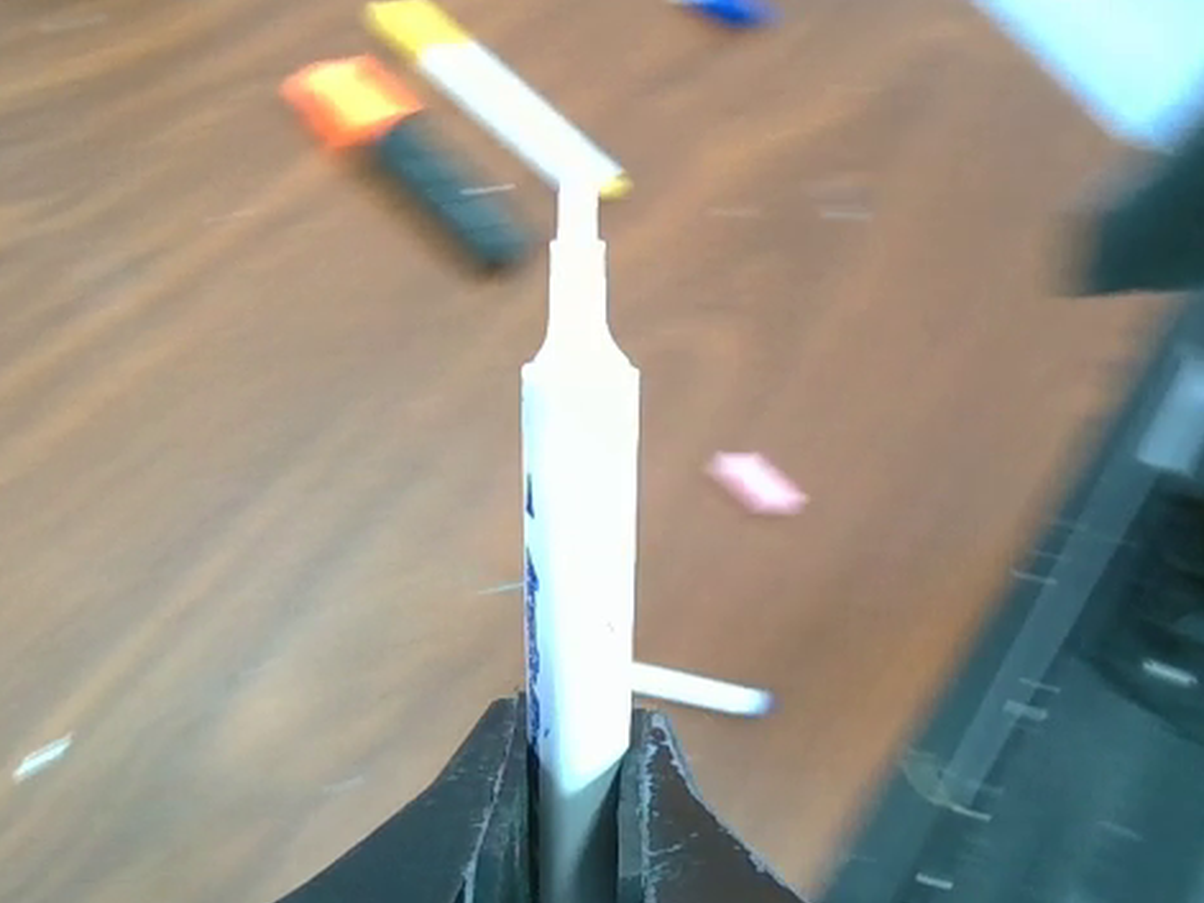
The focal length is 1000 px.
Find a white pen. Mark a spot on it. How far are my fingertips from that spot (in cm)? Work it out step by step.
Where the fingertips would meet: at (582, 728), depth ≈ 14.8 cm
White pen: at (578, 390), depth ≈ 9.9 cm
Ahead = object depth - fingertip depth = 9.9 - 14.8 = -4.9 cm
Right of the fingertips ≈ 0.2 cm
Down from the fingertips ≈ -4.2 cm
Distance = √(ahead² + right² + down²) = √((-4.9)² + 0.2² + (-4.2)²) = 6.5 cm
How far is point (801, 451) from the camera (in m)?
0.436
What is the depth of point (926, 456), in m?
0.461
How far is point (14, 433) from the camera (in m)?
0.323
